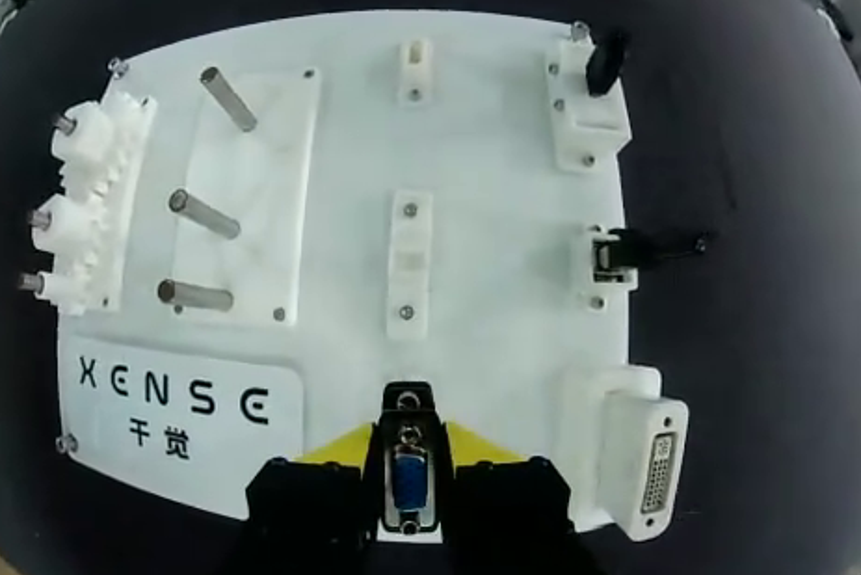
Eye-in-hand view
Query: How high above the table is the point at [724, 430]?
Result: 0.0 inches
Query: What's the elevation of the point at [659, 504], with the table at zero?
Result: 2.6 inches
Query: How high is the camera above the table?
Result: 6.4 inches
